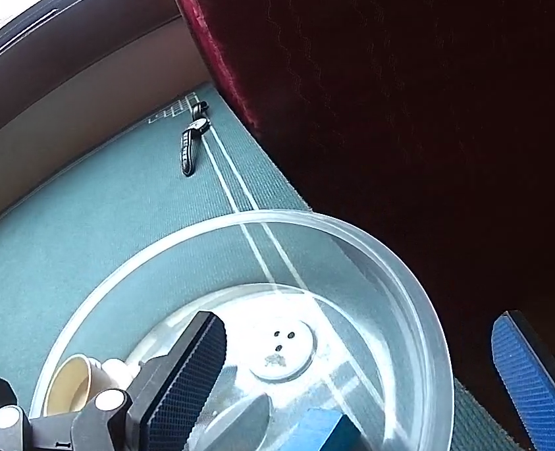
[request] camera to point (479,56) distance pls
a: 0.191 m b: 0.794 m c: 0.308 m d: 0.494 m
[reply] d
[request] distance camera point (102,289)
a: 0.246 m b: 0.175 m c: 0.124 m d: 0.347 m
[reply] a
[request] So how far away from us is point (377,400) in this picture?
a: 0.448 m b: 0.269 m c: 0.162 m
[reply] c
[request] Could you tell me how far apart point (103,273) and point (377,400) really are?
a: 0.170 m b: 0.391 m c: 0.257 m
[reply] c
[request] How far is point (85,57) located from point (374,304)?
a: 0.297 m b: 1.351 m c: 0.634 m d: 0.139 m
[reply] c
